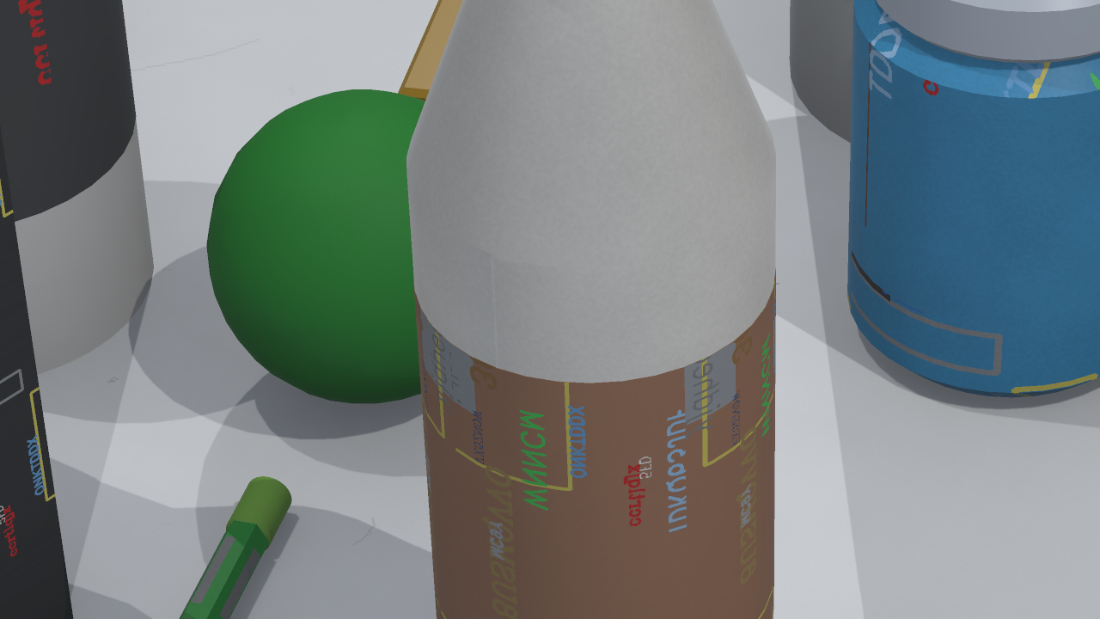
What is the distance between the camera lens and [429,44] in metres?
0.79

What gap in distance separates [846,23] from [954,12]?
0.373 feet

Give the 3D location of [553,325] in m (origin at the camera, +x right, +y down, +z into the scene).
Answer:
(0.001, 0.003, 0.584)

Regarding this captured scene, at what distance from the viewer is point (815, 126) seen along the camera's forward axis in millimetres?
846

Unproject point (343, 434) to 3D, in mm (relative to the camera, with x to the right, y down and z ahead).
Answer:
(-43, 26, 764)

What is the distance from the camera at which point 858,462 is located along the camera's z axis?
0.75 m

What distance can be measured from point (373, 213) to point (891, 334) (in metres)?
0.11

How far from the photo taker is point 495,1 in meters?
0.57

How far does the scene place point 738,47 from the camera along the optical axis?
873 millimetres

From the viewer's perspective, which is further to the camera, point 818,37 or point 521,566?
point 818,37

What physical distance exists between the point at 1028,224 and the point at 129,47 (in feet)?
0.82

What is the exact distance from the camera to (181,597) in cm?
72.5

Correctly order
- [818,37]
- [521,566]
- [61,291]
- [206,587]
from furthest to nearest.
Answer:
1. [818,37]
2. [61,291]
3. [206,587]
4. [521,566]

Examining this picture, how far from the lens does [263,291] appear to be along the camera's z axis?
737 mm

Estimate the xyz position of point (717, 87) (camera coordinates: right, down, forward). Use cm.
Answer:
(2.6, -3.5, 57.9)

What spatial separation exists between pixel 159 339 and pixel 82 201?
40 mm

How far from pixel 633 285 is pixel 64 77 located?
0.21 m

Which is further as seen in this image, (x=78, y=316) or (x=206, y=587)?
(x=78, y=316)

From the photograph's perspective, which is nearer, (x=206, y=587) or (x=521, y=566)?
(x=521, y=566)

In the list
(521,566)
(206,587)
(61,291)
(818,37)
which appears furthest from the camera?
(818,37)

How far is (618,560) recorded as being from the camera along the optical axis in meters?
0.61

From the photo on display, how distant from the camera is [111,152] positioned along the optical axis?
771 mm

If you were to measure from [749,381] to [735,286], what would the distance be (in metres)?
0.02
